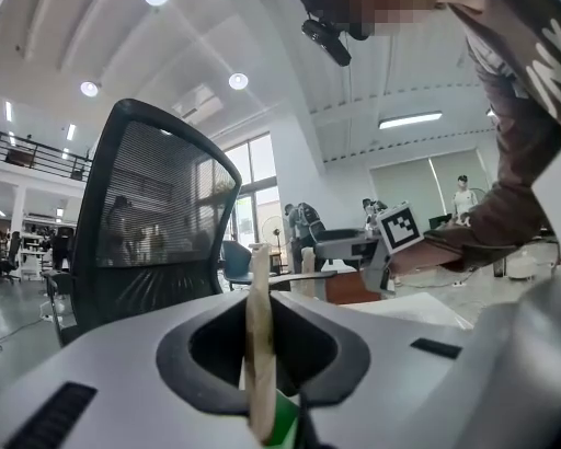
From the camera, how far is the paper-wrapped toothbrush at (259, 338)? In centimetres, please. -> 8.6 cm
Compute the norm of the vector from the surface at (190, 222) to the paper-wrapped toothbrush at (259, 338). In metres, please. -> 0.416 m
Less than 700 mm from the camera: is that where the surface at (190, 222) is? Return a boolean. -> true
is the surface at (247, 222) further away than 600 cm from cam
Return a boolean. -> false
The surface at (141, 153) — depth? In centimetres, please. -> 23.6 cm
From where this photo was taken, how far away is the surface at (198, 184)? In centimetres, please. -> 40.4 cm
